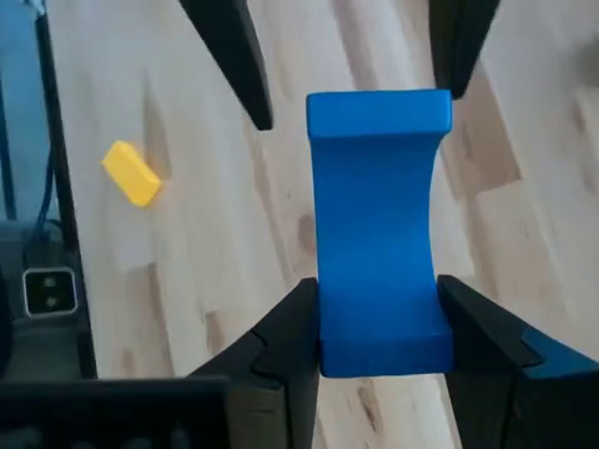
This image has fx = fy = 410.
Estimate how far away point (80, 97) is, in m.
0.419
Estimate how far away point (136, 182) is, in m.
0.361
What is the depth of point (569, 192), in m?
0.246
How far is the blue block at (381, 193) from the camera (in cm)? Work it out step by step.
Physical size ≈ 6.1 cm
Edge pixels: (378, 91), (387, 374)
Size in the image = √((387 − 378)² + (374 − 91)²) = 283 px
Distance from the camera = focal length × physical size / size in the image = 410 × 6.1 / 283 = 8.8 cm
